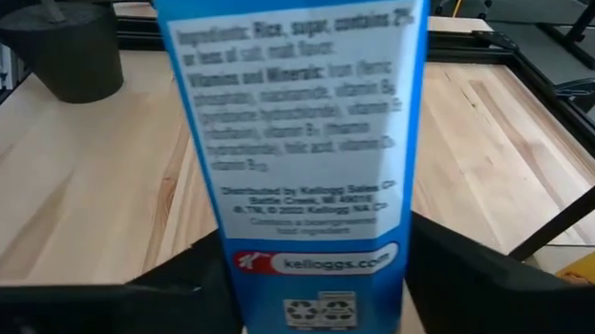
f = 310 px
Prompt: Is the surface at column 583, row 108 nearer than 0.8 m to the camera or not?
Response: Yep

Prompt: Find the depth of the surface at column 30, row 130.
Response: About 0.353 m

